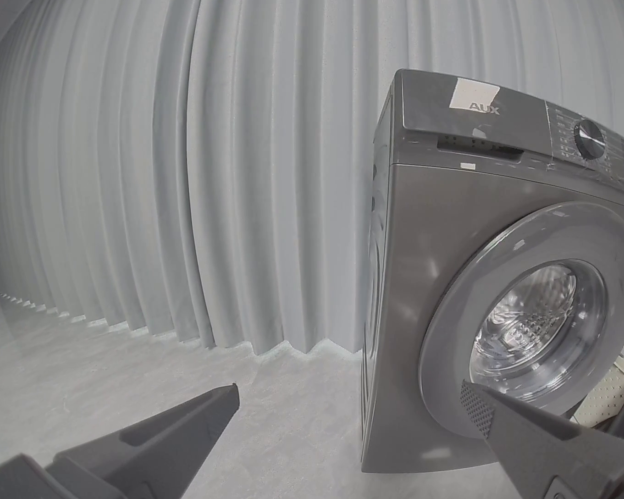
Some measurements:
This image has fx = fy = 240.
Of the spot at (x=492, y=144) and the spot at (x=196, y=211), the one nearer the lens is the spot at (x=492, y=144).
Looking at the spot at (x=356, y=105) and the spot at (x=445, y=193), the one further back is the spot at (x=356, y=105).
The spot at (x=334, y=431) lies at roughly 59.4 cm from the camera.
